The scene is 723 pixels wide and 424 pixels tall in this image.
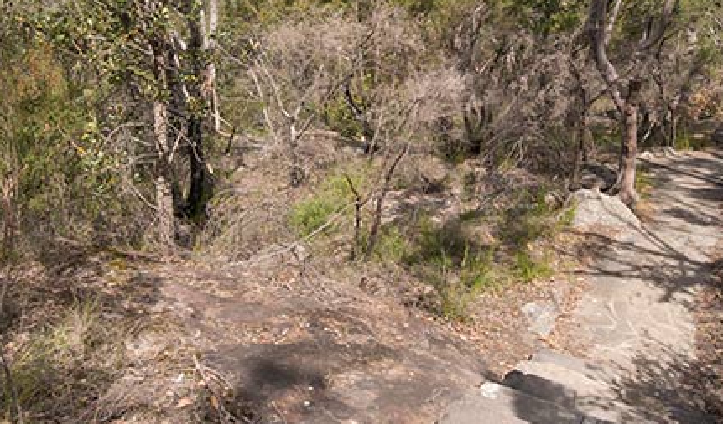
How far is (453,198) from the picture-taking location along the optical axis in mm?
11385

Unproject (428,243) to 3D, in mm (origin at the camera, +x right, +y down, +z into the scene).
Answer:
(1106, 504, 8922)

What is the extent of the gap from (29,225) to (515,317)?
5414mm

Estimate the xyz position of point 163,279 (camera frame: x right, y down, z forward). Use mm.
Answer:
(-1666, 582, 5249)

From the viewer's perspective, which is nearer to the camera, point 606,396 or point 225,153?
point 606,396

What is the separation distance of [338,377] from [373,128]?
9.57 m

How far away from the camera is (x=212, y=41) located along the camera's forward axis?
7.74m

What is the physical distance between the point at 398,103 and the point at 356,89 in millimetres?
3306

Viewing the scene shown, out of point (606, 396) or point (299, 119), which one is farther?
point (299, 119)

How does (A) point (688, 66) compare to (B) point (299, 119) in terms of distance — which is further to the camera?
(A) point (688, 66)

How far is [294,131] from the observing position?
10.4 metres

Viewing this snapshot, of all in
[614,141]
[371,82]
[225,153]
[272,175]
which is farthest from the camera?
[614,141]

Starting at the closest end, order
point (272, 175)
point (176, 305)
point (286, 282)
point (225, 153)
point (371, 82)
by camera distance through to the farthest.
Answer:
point (176, 305), point (286, 282), point (225, 153), point (272, 175), point (371, 82)

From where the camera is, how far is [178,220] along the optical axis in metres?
8.33

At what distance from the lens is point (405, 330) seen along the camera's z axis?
554cm

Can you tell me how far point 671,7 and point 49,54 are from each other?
439 inches

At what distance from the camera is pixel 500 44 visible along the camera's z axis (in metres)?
12.6

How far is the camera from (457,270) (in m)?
8.24

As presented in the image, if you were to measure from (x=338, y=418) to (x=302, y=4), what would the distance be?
13.4 m

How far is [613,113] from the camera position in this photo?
50.3 ft

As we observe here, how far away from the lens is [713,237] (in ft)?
32.9

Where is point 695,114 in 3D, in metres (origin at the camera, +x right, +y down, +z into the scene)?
(11.90, -3.47, 18.62)

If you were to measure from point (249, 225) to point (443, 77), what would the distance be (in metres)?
5.33
